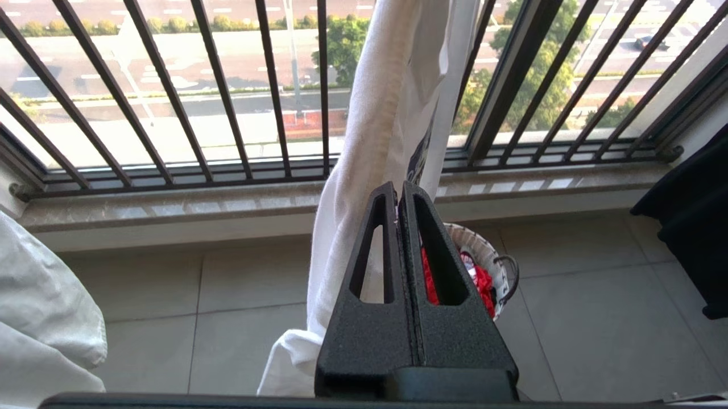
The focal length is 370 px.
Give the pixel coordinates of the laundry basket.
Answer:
[494, 258]

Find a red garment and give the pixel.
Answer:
[484, 283]

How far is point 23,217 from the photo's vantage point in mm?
1306
